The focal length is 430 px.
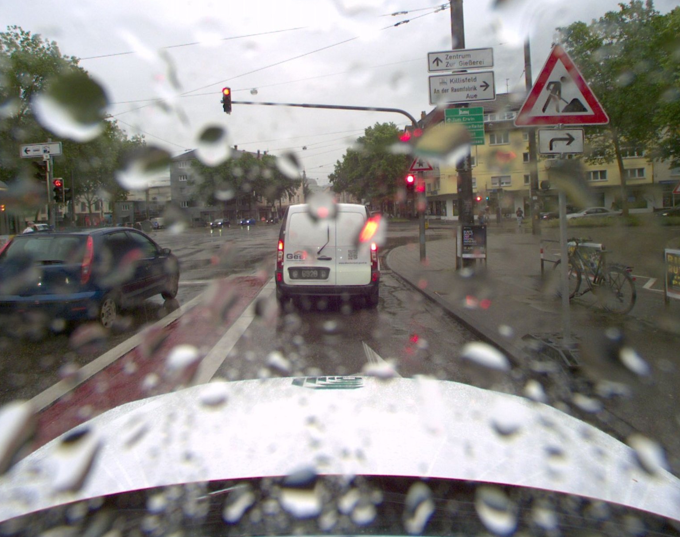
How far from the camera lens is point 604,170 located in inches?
2068

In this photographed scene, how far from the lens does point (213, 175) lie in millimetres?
74245

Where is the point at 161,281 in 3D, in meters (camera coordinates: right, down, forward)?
(-3.18, 0.22, 7.60)

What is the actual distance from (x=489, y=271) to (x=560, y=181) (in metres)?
48.9

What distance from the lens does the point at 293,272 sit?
6.85 meters

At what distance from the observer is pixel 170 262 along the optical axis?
8.01 m

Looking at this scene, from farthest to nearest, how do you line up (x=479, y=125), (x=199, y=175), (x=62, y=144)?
(x=199, y=175)
(x=62, y=144)
(x=479, y=125)

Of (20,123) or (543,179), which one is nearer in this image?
(20,123)

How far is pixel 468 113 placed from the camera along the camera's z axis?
1121 centimetres

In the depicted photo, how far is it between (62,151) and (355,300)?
1281cm

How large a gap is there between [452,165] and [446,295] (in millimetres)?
5055

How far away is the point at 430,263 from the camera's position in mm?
14643

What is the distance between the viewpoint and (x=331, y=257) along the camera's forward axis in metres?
6.94

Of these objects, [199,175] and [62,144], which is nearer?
[62,144]

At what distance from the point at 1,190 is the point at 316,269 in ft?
49.2

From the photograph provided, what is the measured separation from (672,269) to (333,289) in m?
4.52

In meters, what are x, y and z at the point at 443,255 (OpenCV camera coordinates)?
(3.78, -0.50, 15.99)

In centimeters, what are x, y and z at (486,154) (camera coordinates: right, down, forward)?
(390, -301, 1134)

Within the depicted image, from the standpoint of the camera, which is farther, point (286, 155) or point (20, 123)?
point (20, 123)

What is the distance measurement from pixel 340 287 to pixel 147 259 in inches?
129

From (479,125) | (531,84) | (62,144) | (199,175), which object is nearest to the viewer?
(531,84)

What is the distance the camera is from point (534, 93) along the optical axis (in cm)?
375

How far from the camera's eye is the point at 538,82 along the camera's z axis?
372 centimetres
